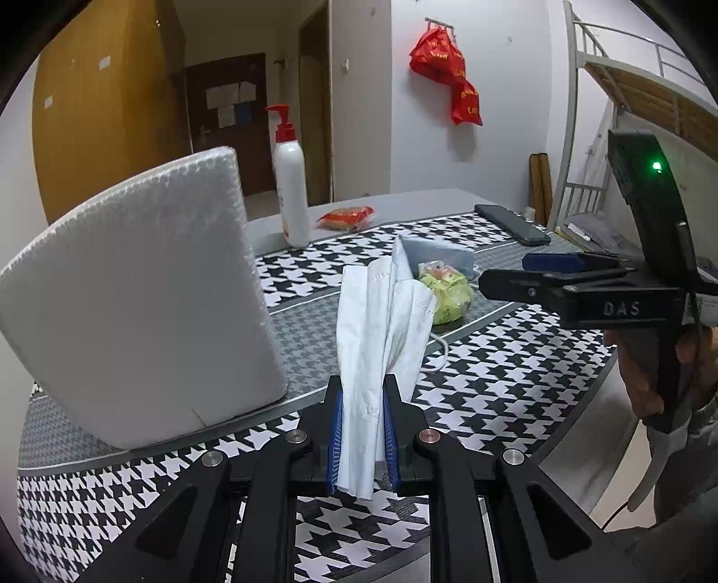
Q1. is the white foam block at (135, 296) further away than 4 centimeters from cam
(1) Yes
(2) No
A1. 1

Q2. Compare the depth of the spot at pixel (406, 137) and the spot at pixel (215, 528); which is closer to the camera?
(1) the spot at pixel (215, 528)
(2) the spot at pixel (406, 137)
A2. 1

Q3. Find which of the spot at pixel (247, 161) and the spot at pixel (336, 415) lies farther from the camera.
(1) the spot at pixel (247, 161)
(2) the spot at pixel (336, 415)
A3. 1

